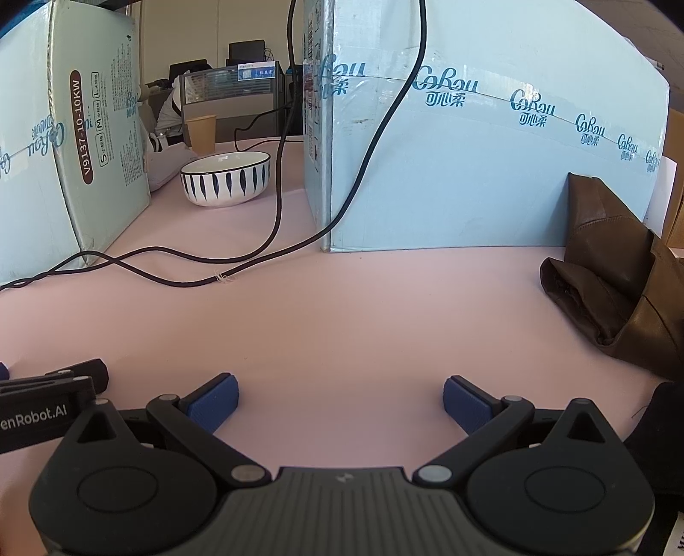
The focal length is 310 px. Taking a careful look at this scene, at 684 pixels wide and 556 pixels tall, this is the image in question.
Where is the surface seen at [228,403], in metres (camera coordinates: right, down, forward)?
(-0.051, 0.045, 0.132)

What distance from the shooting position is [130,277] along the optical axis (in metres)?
0.231

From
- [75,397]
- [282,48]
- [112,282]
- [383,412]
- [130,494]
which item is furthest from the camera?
[282,48]

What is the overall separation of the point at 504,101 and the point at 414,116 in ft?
0.270

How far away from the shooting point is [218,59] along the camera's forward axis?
2.626 m

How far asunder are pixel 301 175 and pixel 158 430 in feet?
1.438

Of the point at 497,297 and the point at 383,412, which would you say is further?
the point at 497,297

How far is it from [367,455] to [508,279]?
0.627 ft

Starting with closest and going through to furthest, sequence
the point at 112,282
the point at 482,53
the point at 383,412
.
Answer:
the point at 383,412
the point at 482,53
the point at 112,282

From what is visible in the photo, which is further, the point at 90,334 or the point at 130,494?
the point at 90,334

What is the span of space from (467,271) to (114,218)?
36.5 cm

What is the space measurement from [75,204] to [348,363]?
0.281 metres

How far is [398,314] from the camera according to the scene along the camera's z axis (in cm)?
20.2

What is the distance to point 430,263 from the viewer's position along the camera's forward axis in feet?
0.837

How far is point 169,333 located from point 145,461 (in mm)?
148

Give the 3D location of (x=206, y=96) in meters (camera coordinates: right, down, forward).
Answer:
(-0.932, -1.413, 1.712)

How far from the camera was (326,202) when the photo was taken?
234mm

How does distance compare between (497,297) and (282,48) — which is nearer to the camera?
(497,297)

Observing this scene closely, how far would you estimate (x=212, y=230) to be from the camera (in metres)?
0.295

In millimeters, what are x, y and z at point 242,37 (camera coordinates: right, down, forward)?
(-1113, -2959, 2516)

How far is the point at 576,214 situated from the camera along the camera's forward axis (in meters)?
0.244

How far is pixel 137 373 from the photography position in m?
0.154

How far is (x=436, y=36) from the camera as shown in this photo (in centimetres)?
15.8
